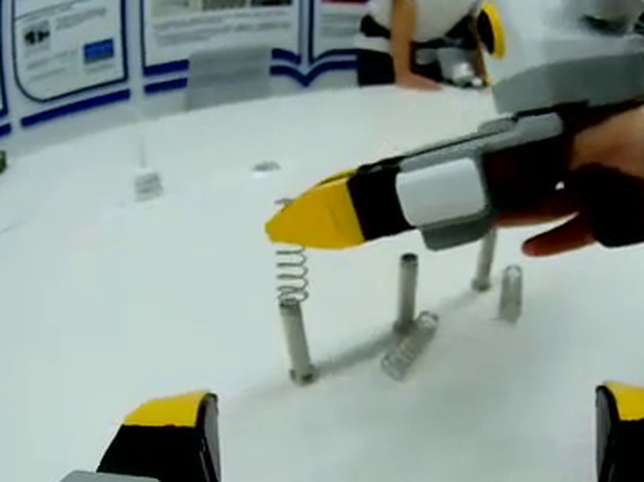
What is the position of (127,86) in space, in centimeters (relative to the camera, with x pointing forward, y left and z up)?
(181.0, 111.2, 80.7)

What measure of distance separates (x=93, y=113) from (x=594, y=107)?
2263 millimetres

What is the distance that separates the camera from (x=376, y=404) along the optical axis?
7.99 inches

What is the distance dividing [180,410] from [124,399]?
155mm

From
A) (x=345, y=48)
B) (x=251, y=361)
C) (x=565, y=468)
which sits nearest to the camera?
(x=565, y=468)

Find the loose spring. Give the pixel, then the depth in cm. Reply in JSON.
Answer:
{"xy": [403, 347], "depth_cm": 23.1}

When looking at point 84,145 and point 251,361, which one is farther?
point 84,145

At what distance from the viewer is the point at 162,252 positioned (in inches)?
14.12

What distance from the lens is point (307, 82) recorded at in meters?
2.328

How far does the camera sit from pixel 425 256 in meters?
0.329

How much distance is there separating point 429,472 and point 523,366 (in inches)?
3.81

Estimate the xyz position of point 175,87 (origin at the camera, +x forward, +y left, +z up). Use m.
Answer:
(1.951, 0.868, 0.832)

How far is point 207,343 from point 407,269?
5.73 inches

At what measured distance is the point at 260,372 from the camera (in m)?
0.231

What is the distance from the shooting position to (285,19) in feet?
6.694

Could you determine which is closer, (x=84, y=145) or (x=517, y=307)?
(x=517, y=307)

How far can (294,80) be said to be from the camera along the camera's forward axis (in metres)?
2.280

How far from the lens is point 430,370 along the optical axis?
0.725 feet
